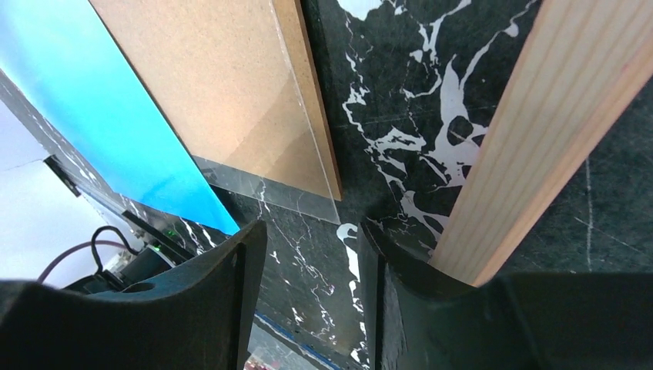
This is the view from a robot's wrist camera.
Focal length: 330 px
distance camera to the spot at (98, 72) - 201 millimeters.
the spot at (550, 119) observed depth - 63 millimeters.
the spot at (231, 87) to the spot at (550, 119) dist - 112 millimeters.
